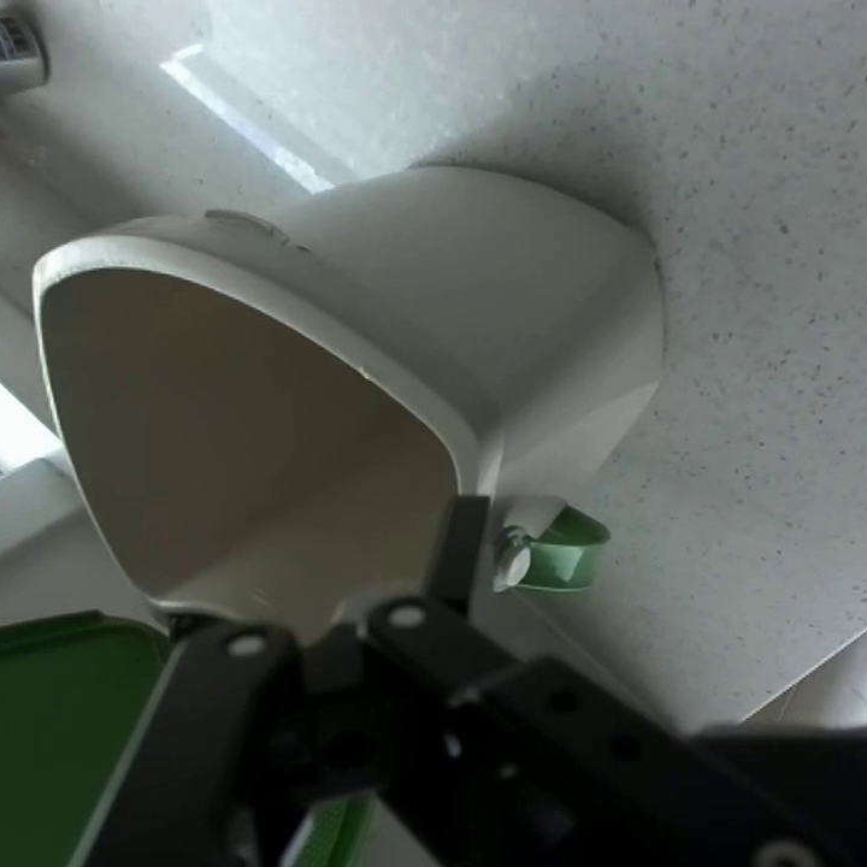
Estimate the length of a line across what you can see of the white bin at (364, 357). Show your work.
Actual size ≈ 30.4 cm
Edges: (71, 458), (661, 350)
Apparent size = √((661 − 71)² + (458 − 350)²) = 600 px
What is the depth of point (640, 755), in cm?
8.4
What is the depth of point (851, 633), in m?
0.525
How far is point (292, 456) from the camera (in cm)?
50.4
